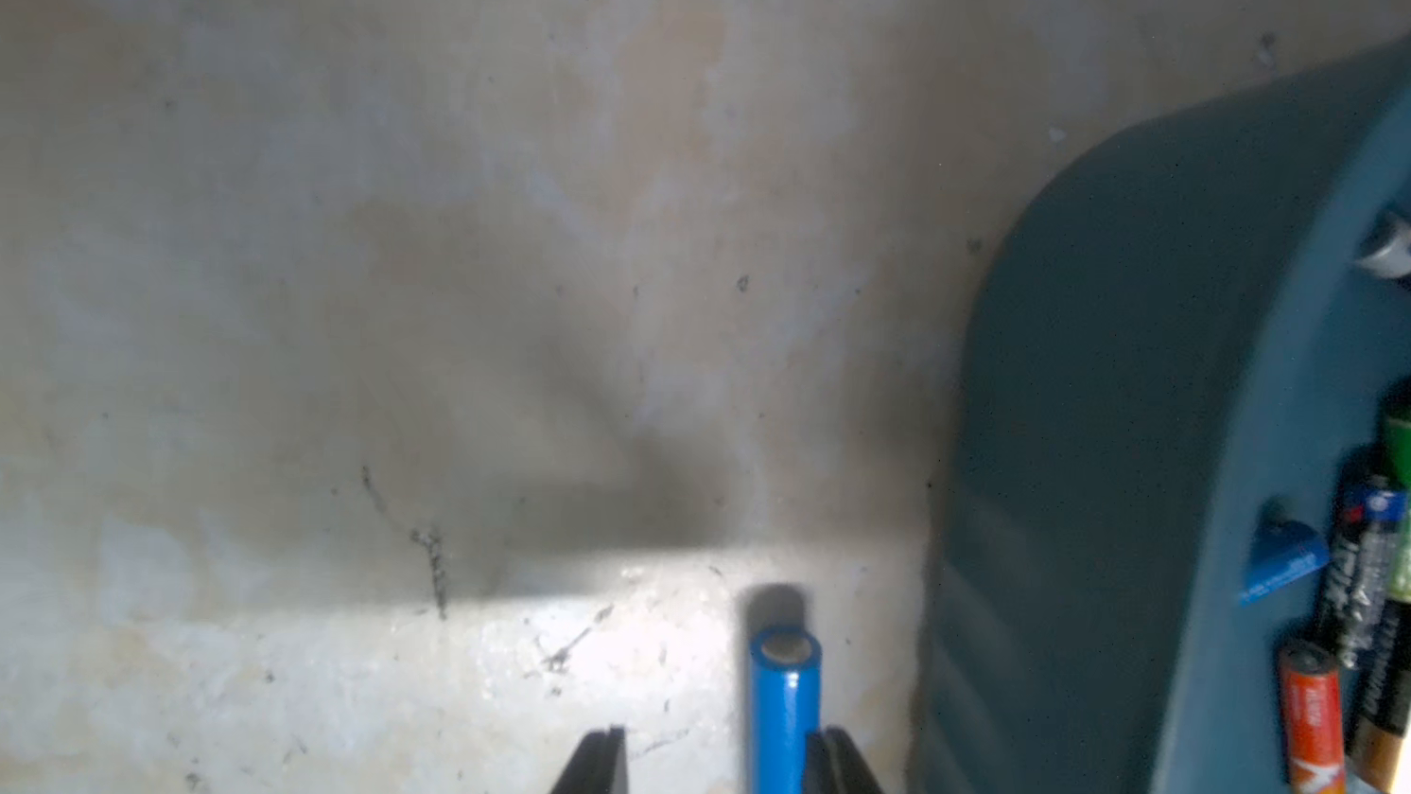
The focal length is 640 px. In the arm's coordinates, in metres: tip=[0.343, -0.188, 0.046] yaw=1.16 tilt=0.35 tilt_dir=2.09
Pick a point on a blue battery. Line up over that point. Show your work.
Blue battery: at (777, 753)
Going straight down, the gripper lands at: (702, 642)
Gap right in the image ≈ 0.013 m
Gap up in the image ≈ -0.016 m
Image right, in the arm's axes = (cos(yaw), sin(yaw)) = (cos(1.16), sin(1.16)) = (0.399, 0.917)
Image up, in the arm's axes = (-sin(yaw), cos(yaw)) = (-0.917, 0.399)
Move = gap right × image right + gap up × image up = 0.013 × (0.399, 0.917) + (-0.016) × (-0.917, 0.399) = (0.020, 0.006) m
Goal = tip + move = (0.343, -0.188) + (0.020, 0.006) = (0.363, -0.182) m
Distance to move = √(0.020² + 0.006²) = 0.021 m
Already lined up (within 0.02 m)? 0.021 ≥ 0.02, so no
